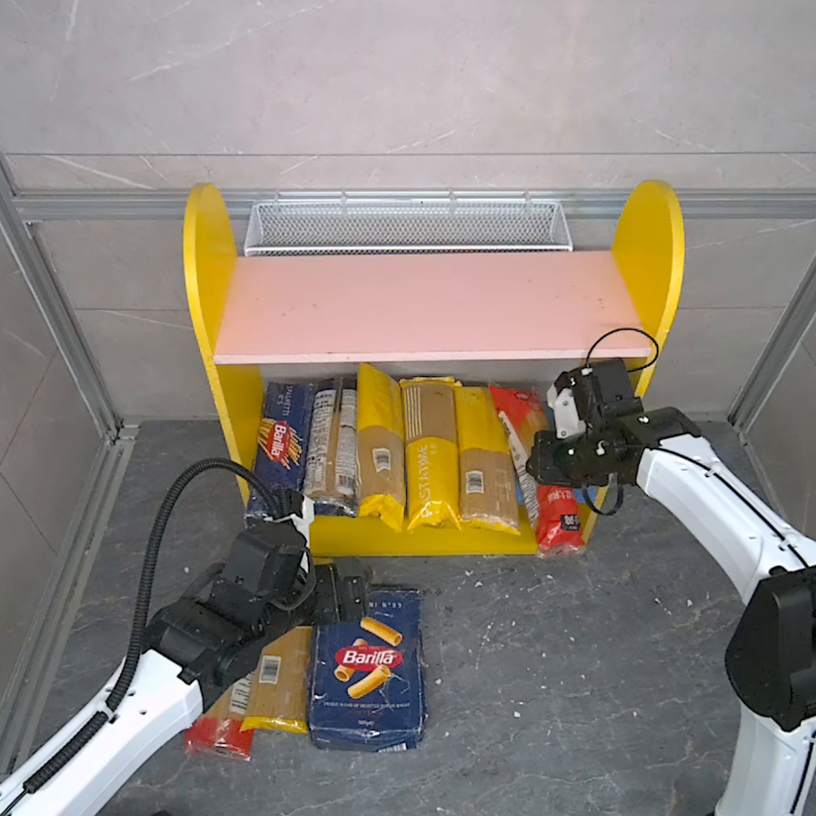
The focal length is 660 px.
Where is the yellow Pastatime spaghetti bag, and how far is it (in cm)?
(432, 406), 102.3 cm
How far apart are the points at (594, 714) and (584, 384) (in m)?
0.447
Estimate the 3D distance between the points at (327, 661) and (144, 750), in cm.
38.6
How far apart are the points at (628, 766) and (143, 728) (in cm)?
63.0
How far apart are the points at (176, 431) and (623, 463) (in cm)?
83.2
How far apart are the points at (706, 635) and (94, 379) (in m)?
1.081
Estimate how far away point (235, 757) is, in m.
0.839
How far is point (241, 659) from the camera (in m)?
0.551
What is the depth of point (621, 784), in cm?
82.8
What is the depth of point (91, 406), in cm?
120.9
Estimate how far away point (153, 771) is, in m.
0.839
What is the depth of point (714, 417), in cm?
126.8
